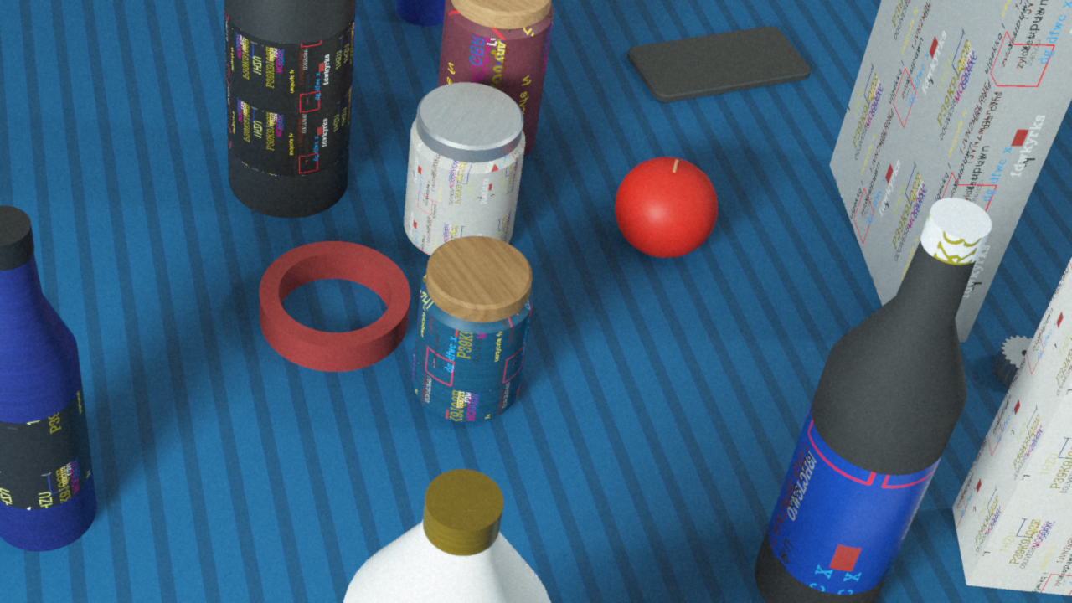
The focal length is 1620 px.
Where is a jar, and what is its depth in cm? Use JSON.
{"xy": [463, 166], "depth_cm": 109.4}
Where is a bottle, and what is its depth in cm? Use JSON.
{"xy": [876, 428], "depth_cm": 84.3}
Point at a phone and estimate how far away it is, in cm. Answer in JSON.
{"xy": [718, 64], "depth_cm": 135.6}
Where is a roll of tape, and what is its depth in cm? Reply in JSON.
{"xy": [333, 344], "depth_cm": 105.8}
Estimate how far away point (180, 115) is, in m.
1.242
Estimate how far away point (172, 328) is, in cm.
108.4
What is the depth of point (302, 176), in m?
1.148
